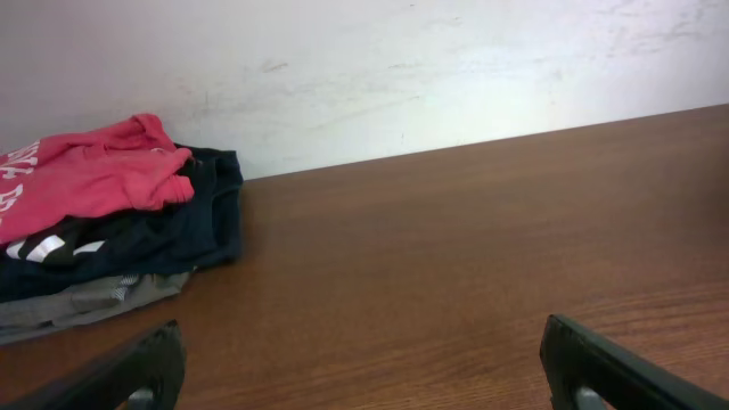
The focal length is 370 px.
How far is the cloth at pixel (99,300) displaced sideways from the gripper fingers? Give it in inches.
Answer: 10.0 in left
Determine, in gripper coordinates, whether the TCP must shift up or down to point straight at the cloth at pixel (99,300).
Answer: down
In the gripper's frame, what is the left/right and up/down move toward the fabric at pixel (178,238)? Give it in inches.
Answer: 7.5 in left, 4.8 in down
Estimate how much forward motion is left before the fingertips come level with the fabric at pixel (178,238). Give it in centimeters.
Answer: around 25.0 cm
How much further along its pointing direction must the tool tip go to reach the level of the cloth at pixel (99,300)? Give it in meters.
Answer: around 0.203 m
